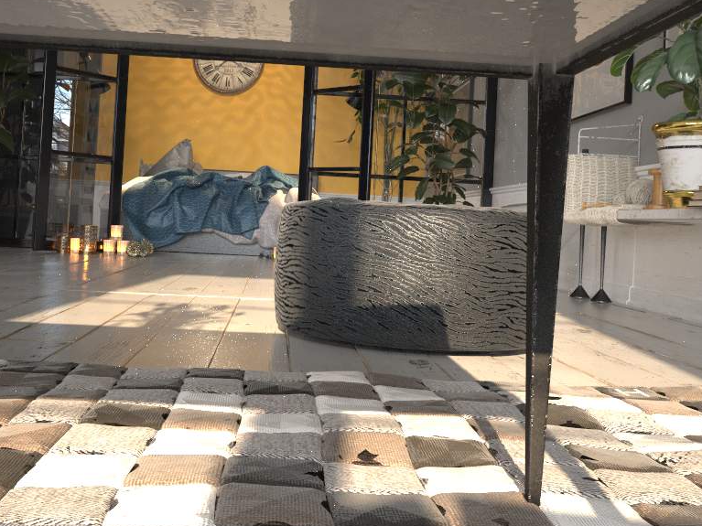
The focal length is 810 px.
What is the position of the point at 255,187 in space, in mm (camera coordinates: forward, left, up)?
(6362, 754, 594)

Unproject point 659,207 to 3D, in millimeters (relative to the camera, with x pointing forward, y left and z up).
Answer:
(2766, -1038, 190)

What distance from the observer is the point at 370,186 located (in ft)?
17.6

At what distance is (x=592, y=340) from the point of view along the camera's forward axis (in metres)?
2.31

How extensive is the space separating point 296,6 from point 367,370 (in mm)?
1096

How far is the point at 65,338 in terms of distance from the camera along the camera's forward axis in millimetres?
1804

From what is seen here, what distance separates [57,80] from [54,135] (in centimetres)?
37

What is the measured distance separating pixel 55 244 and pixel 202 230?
3.87ft

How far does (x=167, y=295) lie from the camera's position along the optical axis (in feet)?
9.50

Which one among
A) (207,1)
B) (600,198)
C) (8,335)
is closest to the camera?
(207,1)

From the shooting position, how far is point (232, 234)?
20.1ft

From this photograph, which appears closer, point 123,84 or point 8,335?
point 8,335

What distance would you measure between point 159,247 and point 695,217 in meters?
4.49

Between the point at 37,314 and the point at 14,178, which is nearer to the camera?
the point at 37,314

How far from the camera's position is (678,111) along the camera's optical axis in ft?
10.5

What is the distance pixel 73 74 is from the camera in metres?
5.28

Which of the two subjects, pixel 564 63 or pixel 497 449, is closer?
pixel 564 63

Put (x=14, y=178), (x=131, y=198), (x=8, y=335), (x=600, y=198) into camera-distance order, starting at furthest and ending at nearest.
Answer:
1. (x=131, y=198)
2. (x=14, y=178)
3. (x=600, y=198)
4. (x=8, y=335)

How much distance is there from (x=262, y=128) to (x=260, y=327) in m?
6.38

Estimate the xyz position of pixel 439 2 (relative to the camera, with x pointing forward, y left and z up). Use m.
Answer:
(0.59, -0.07, 0.19)

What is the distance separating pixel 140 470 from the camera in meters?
0.86

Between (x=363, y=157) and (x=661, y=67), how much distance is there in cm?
298

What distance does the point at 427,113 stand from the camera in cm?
521
